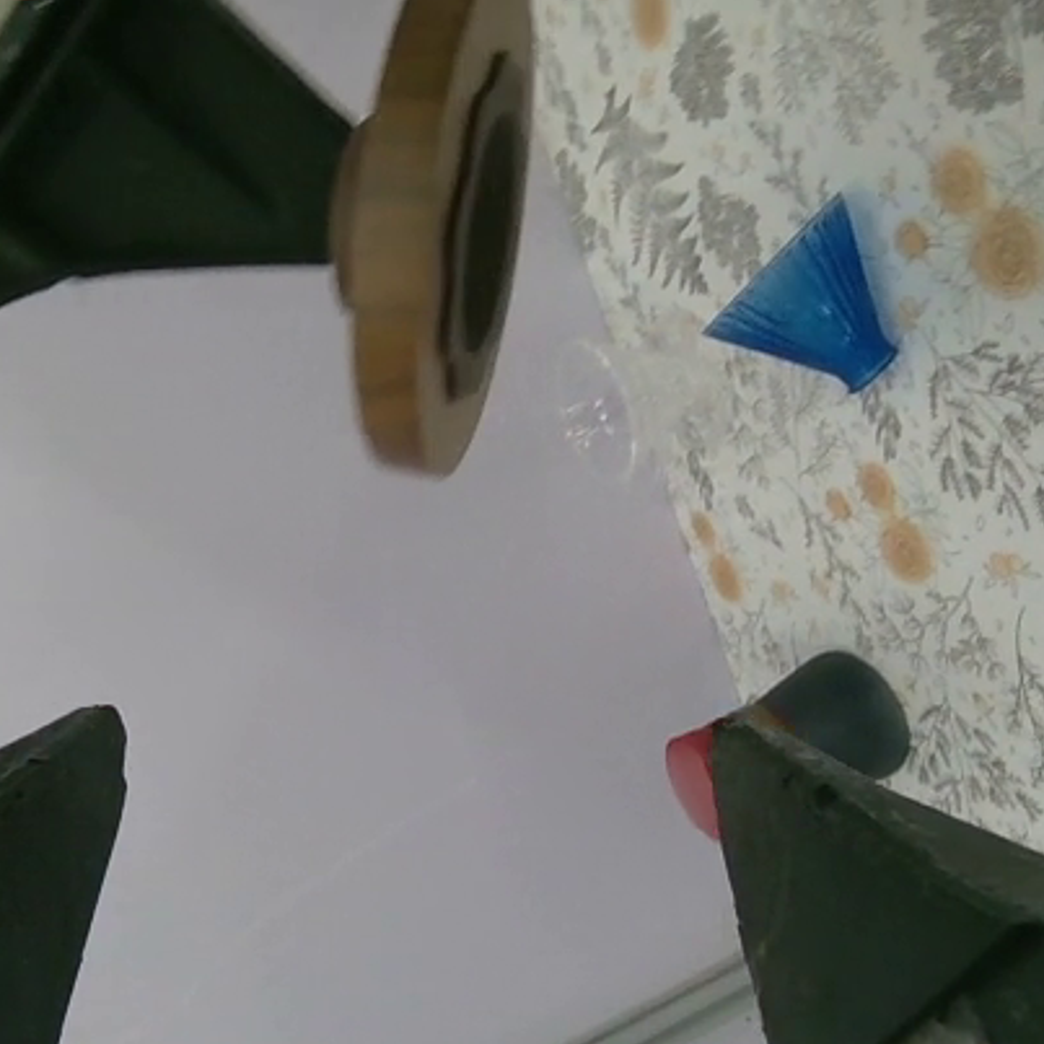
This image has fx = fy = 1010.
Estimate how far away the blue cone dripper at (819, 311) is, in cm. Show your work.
Physical size ~ 8.7 cm
Opposite edges: (771, 263), (879, 371)
Size in pixels = sqrt((879 - 771)**2 + (371 - 263)**2) = 153 px
Depth = focal length * physical size / size in pixels = 1010 * 8.7 / 153 = 57.4 cm
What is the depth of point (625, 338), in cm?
77.8
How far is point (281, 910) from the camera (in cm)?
72.2
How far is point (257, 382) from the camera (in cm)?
72.7
